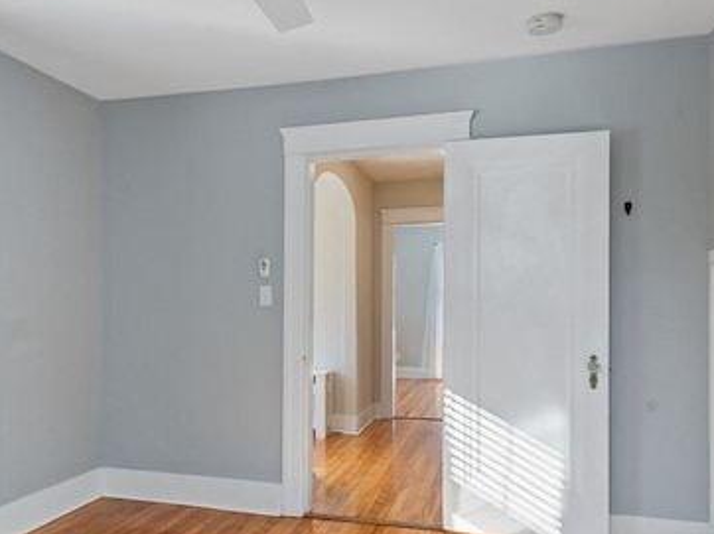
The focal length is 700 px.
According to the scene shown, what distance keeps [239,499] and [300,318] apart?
1.16 m

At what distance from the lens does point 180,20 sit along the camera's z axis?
128 inches

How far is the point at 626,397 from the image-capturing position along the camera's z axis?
12.1 ft

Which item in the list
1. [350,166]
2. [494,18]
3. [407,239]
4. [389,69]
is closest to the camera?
[494,18]

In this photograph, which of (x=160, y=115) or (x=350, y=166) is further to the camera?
(x=350, y=166)

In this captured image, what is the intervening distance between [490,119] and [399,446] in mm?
3183

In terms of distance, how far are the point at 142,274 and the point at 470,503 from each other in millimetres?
2375

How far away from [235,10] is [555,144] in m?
1.69

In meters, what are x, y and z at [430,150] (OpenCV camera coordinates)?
(0.39, -0.63, 4.08)

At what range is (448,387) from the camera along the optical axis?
3.81 m

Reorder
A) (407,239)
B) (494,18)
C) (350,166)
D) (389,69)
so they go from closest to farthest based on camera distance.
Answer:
1. (494,18)
2. (389,69)
3. (350,166)
4. (407,239)

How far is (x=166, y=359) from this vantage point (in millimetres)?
4244

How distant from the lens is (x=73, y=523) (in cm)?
365

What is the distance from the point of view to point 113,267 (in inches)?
172

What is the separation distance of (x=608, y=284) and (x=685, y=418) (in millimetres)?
755

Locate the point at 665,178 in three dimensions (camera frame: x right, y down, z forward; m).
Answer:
(1.48, -0.41, 3.73)

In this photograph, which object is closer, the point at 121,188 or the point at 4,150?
the point at 4,150

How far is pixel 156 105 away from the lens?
14.4 feet

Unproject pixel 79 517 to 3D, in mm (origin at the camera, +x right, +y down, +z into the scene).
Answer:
(-1597, 1443, 3760)

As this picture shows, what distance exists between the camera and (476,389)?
375 centimetres

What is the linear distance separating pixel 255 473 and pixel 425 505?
106cm

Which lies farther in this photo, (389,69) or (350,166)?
(350,166)

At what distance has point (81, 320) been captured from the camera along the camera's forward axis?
13.5 feet
